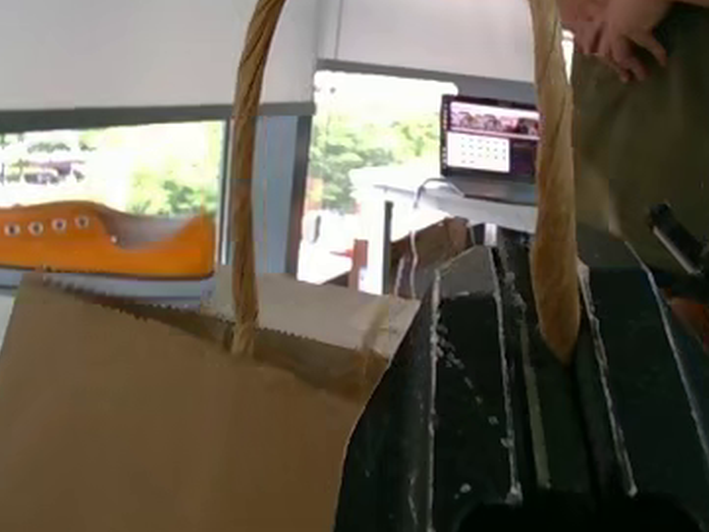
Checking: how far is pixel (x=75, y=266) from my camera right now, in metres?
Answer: 0.651
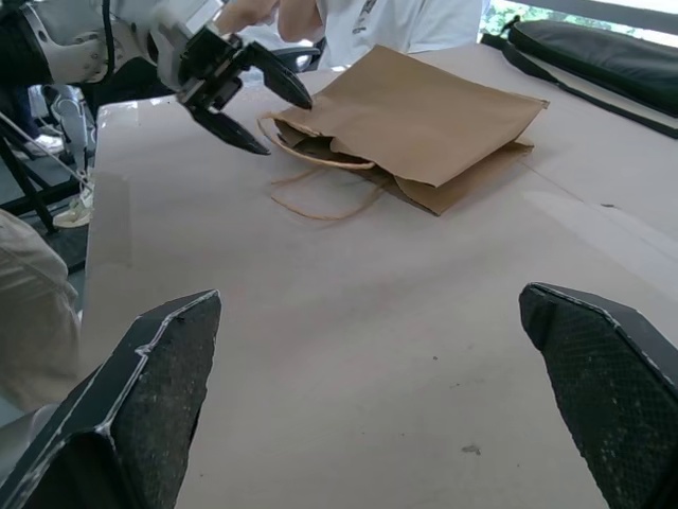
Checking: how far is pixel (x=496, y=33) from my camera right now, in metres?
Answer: 0.719
